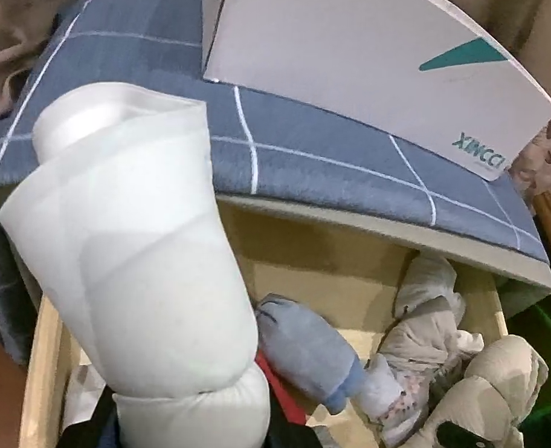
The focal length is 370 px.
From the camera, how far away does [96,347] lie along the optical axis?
0.077 metres

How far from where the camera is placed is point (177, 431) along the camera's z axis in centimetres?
8.0

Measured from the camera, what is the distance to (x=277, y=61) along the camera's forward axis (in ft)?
0.675

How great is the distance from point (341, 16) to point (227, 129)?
0.092 metres

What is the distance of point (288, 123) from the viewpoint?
216mm

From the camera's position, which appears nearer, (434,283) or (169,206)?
(169,206)

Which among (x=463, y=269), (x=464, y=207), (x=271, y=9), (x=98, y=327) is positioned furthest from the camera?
(x=463, y=269)

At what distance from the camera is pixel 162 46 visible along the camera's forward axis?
23.4 cm

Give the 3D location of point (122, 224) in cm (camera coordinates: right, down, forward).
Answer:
(-3.1, -0.1, 7.2)

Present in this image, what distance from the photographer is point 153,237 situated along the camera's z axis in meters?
0.075

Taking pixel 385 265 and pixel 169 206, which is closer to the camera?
pixel 169 206

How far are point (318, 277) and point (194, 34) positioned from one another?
0.221 metres

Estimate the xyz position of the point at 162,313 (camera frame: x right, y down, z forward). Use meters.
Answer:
(-0.025, 0.020, 0.077)

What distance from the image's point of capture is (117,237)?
0.072 m

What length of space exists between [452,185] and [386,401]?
163 mm

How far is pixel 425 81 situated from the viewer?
0.709 ft

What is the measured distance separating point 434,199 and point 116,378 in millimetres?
216

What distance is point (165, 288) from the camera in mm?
77

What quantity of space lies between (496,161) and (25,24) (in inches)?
21.97

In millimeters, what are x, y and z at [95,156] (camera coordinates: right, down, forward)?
(-35, -15, 68)

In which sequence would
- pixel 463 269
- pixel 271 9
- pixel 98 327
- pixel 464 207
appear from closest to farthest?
pixel 98 327 < pixel 271 9 < pixel 464 207 < pixel 463 269

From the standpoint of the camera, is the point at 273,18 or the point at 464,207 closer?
the point at 273,18

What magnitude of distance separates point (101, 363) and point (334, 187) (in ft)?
0.475
